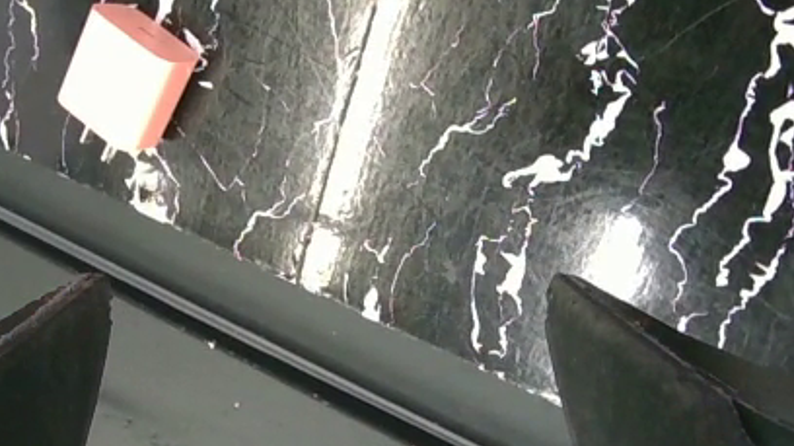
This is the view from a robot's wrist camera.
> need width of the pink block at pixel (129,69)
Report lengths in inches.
1.7 inches.
